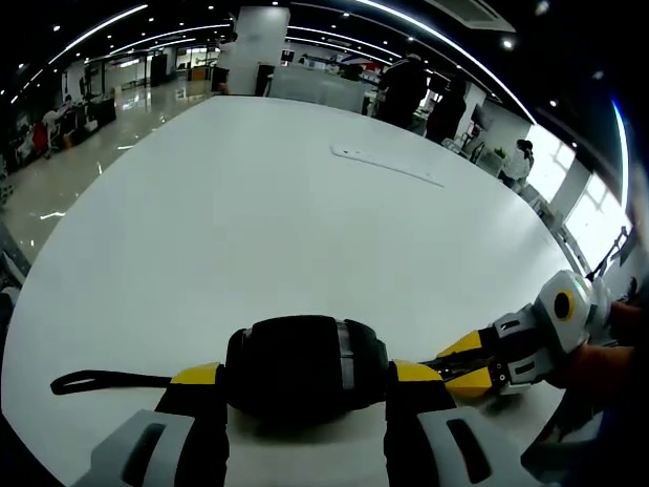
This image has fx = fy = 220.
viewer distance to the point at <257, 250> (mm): 214
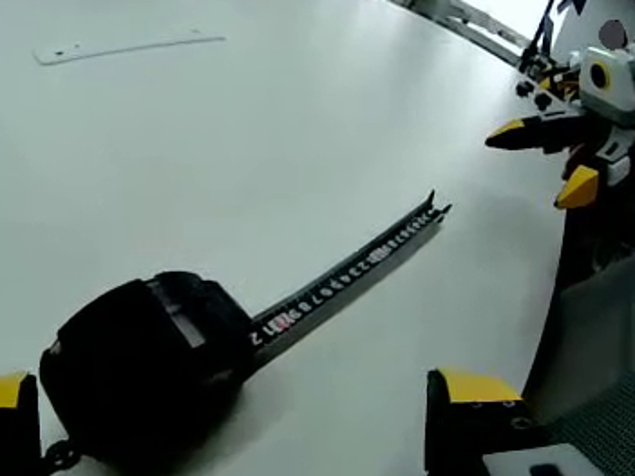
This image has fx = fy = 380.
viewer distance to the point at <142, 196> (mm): 259
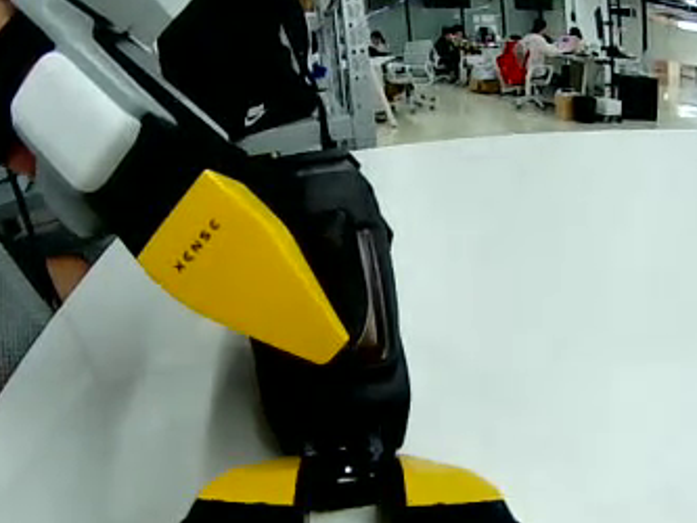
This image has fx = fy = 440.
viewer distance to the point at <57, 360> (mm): 193
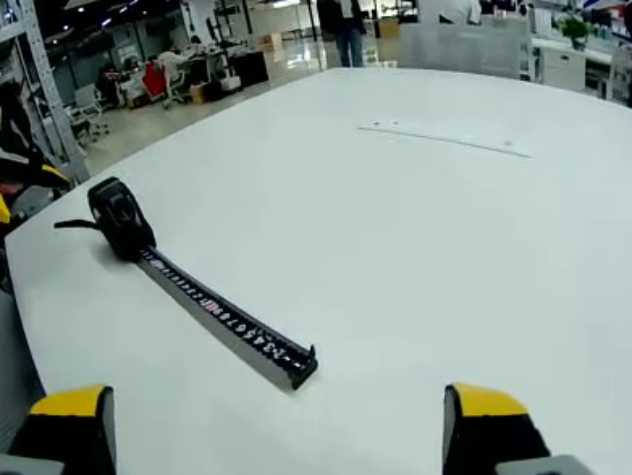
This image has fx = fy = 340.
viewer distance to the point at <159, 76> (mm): 4676
